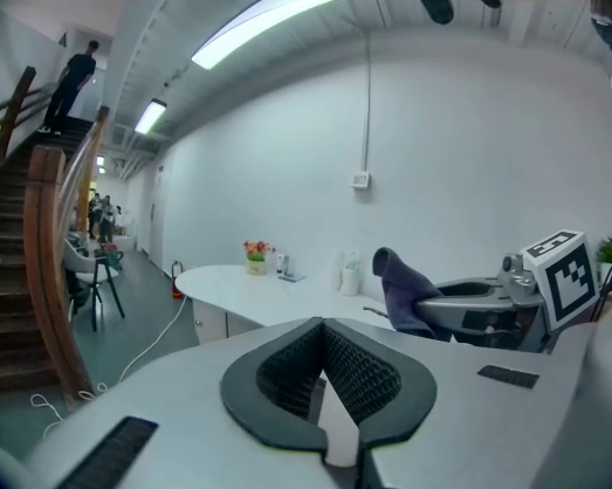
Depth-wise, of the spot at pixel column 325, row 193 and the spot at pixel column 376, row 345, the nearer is the spot at pixel column 376, row 345.
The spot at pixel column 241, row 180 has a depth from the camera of 1.387 m.
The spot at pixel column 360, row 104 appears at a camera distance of 0.827 m.
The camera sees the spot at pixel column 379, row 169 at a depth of 0.808 m.
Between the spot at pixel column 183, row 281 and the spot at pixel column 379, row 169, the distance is 1.106 m.
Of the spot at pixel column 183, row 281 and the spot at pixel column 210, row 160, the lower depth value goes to the spot at pixel column 183, row 281.
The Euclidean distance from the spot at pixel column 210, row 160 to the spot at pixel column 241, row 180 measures 0.709 m.
